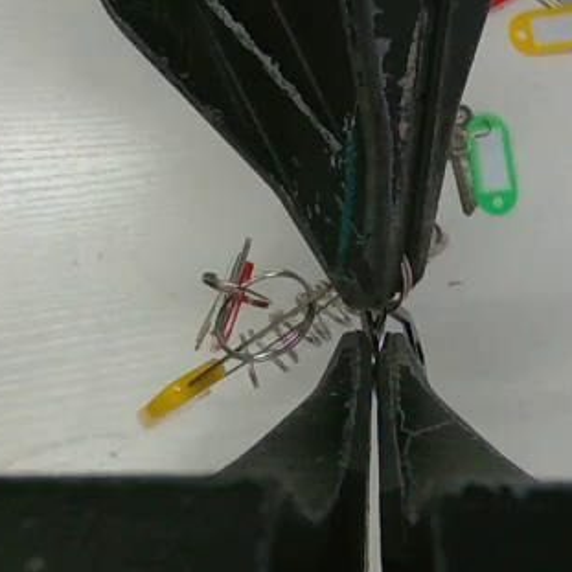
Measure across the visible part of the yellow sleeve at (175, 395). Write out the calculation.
Actual size ≈ 4.0 cm
Endpoints: (140, 417), (225, 366)
Size in pixels = √((225 − 140)² + (417 − 366)²) = 99 px
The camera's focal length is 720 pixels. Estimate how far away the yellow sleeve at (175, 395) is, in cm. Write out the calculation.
Distance = focal length × actual size ÷ size in pixels = 720 × 4.0 ÷ 99 = 29.1 cm
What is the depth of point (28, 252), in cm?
29.1
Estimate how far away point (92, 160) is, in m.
0.30
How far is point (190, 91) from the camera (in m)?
0.13
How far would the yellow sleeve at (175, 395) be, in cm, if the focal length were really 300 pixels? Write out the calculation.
Distance = focal length × actual size ÷ size in pixels = 300 × 4.0 ÷ 99 = 12.1 cm
